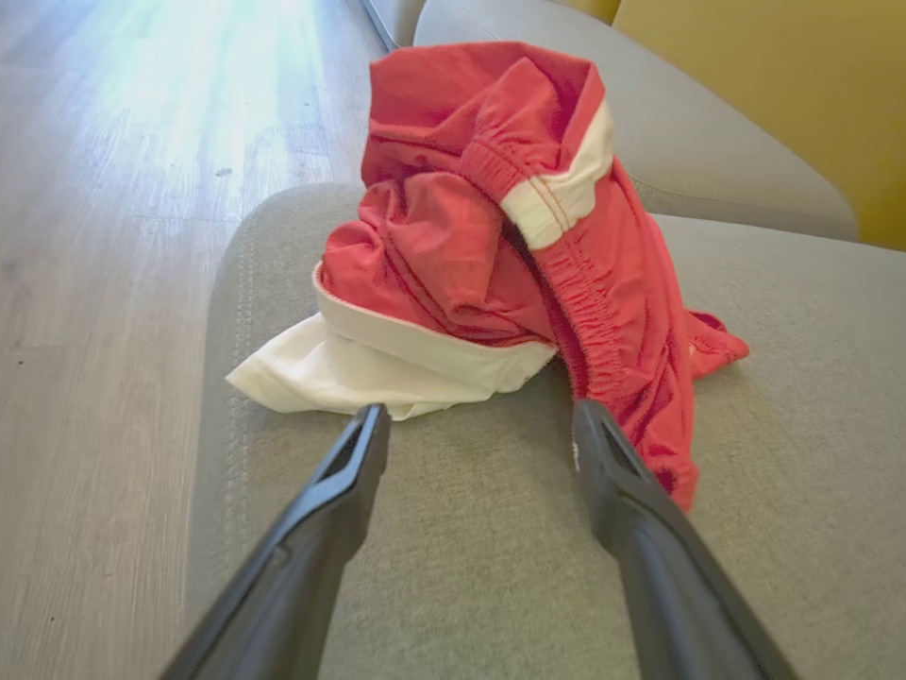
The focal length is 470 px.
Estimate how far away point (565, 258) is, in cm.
17.5
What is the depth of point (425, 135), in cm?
20.6
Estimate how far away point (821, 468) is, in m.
0.26
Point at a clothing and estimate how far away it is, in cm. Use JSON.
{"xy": [462, 294], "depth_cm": 17.6}
